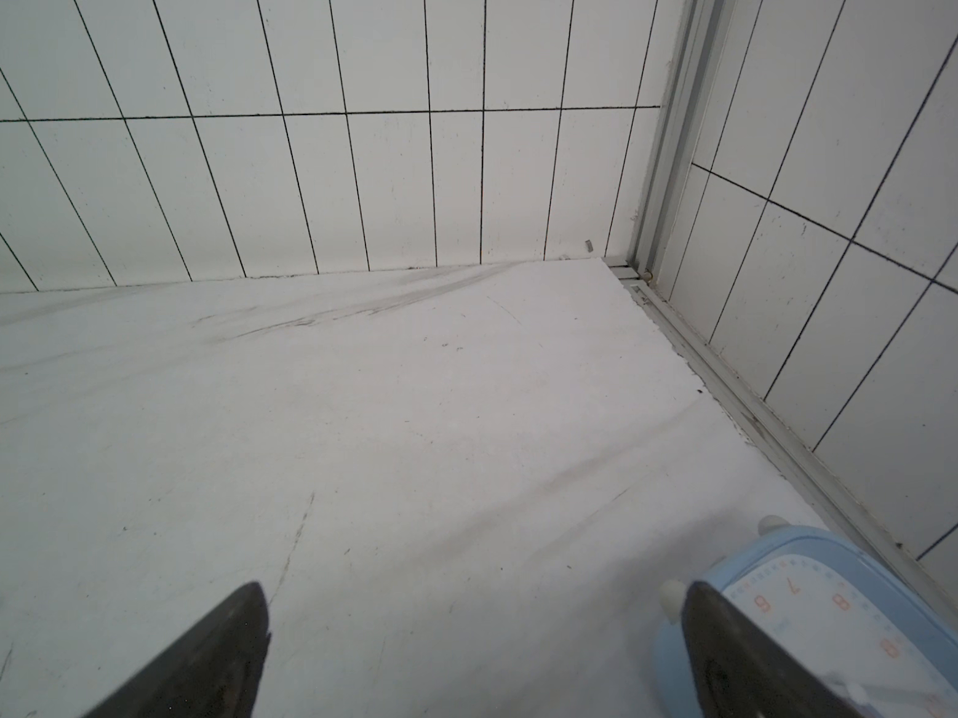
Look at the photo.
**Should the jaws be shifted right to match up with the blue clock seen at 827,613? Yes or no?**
yes

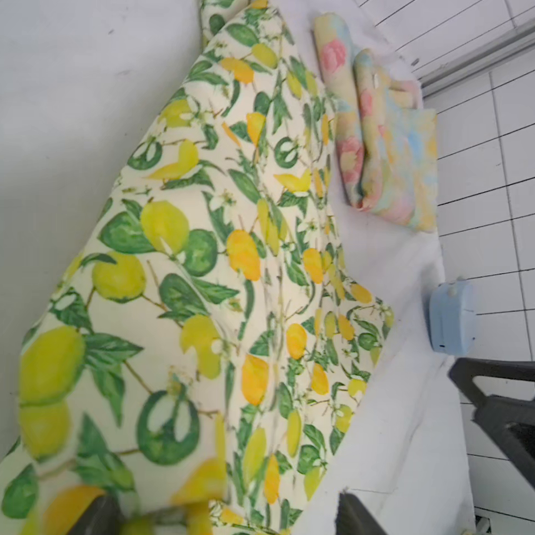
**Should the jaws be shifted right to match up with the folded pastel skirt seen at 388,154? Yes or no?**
yes

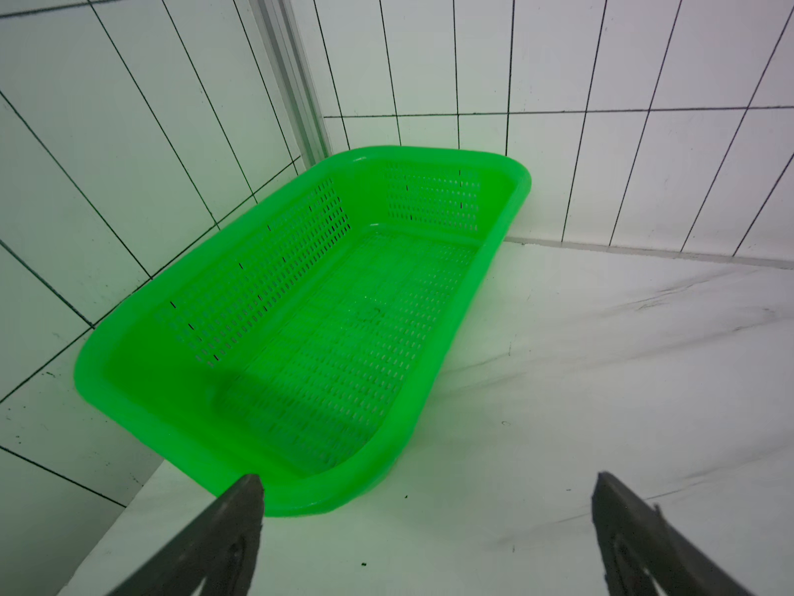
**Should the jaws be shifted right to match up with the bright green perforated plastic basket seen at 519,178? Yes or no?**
yes

